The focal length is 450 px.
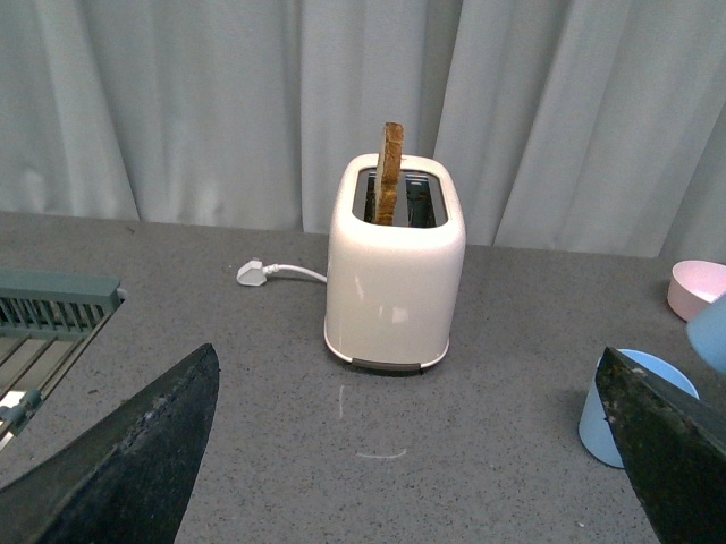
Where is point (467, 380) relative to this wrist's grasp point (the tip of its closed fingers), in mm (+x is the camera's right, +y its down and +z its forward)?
(102, 89, 379)

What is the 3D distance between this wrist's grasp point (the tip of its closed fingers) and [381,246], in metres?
0.30

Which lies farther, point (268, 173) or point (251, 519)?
point (268, 173)

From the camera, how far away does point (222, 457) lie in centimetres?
38.9

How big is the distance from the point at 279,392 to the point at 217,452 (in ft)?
0.27

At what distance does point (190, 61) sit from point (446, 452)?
0.58m

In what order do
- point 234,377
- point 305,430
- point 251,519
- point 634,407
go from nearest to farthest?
point 634,407, point 251,519, point 305,430, point 234,377

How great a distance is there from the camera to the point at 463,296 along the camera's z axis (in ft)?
2.00

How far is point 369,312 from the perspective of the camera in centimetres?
43.1

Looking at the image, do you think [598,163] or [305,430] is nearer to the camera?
[305,430]

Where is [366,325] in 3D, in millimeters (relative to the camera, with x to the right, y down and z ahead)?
(4, 46, 440)

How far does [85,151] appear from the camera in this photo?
679 millimetres

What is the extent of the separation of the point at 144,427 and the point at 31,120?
2.610 feet

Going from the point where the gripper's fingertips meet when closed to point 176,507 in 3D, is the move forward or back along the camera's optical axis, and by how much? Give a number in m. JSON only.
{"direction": "back", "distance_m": 0.019}

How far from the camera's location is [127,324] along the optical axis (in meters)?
0.53

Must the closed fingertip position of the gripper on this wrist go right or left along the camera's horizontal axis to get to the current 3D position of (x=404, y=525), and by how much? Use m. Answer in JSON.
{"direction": "right", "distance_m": 0.022}

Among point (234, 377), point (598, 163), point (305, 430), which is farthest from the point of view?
point (598, 163)

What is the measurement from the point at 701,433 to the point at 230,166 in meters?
0.70

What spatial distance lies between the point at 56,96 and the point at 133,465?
2.464 feet

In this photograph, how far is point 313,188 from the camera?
2.273 ft

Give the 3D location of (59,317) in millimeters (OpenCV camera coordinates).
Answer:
(-402, 52, 596)

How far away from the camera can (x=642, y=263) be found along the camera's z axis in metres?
0.71

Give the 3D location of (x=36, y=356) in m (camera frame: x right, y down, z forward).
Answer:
(-0.395, 0.095, 0.545)

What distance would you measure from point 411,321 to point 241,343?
0.20m

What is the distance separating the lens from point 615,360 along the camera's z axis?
9.3cm

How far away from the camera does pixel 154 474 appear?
0.07 m

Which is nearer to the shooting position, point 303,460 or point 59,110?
point 303,460
